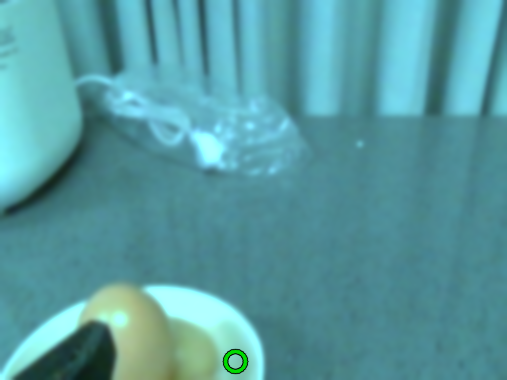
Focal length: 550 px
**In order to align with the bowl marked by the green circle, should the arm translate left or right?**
left

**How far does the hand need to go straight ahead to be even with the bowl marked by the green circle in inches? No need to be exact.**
5

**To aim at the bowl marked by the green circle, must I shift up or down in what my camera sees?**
down

